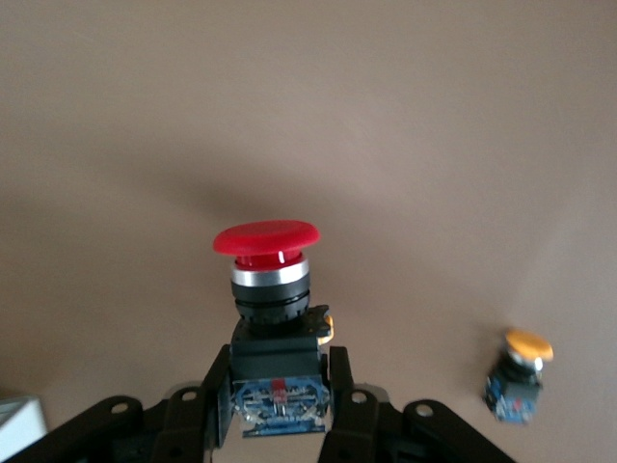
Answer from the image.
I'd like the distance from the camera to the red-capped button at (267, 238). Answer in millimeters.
Around 134 millimetres.
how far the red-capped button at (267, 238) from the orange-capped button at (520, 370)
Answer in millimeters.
About 312 millimetres apart.
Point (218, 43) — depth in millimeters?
It's roughly 290 millimetres from the lens.
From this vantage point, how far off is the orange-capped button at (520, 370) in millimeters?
Maybe 335 millimetres.
